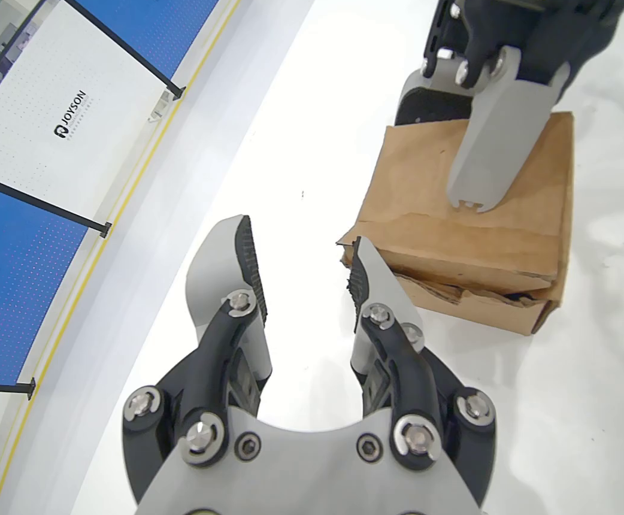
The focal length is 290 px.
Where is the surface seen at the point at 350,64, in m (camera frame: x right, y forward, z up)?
(0.044, 0.318, 0.222)

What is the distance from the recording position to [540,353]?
0.491 feet

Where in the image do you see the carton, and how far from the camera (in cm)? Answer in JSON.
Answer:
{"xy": [430, 235], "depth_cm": 11.9}

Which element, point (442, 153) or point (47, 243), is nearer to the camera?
point (442, 153)

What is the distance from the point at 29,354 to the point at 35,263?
0.726 meters

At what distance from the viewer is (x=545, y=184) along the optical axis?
0.333 feet

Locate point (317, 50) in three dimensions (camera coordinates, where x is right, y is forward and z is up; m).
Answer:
(0.008, 0.364, 0.276)

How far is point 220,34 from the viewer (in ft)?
8.559

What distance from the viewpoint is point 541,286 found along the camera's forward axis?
3.94 inches

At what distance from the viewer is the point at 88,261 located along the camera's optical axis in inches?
90.00

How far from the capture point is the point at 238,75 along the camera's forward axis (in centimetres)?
205.2

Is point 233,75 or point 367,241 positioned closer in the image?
point 367,241

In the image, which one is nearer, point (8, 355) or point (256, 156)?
point (256, 156)

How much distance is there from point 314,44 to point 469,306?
397 millimetres

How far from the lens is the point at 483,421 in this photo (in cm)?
6.9

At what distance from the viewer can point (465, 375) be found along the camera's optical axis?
0.541 feet

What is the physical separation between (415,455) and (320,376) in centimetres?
16.3

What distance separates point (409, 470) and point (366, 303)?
4.7 cm
